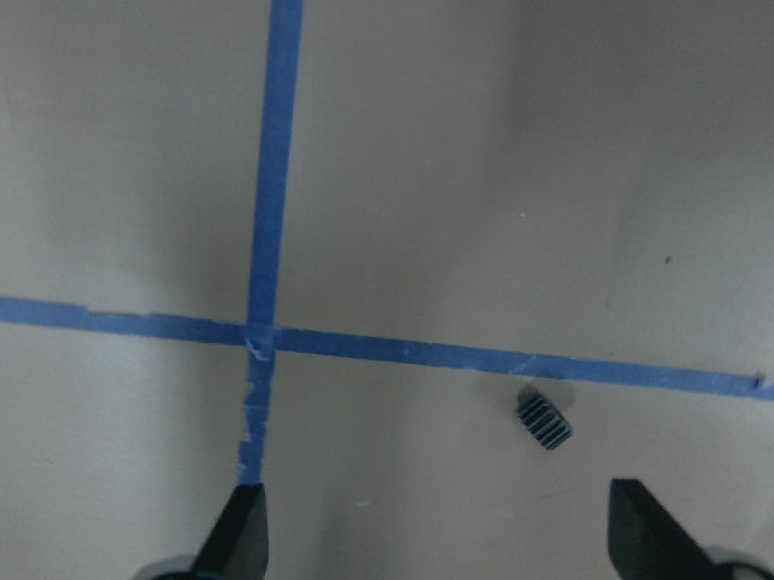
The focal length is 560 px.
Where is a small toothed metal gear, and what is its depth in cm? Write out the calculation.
Position in the image: (541, 417)
Edge pixels: (526, 399), (561, 442)
Apparent size = √((561 - 526)² + (442 - 399)²) = 55 px
Actual size ≈ 2.3 cm
Distance from the camera = focal length × actual size / apparent size = 560 × 2.3 / 55 = 23.4 cm
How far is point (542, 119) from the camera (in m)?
0.197
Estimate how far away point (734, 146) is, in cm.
20.5
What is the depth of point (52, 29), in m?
0.175
